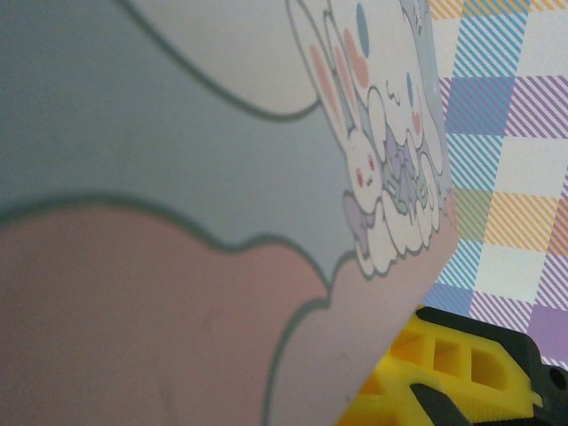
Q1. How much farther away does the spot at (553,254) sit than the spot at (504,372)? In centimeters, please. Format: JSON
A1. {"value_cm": 44.8}

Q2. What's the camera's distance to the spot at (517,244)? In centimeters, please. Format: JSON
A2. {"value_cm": 56.4}

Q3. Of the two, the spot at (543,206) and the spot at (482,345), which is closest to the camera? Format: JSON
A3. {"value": "spot at (482,345)"}

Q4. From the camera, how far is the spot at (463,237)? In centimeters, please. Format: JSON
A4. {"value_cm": 59.9}

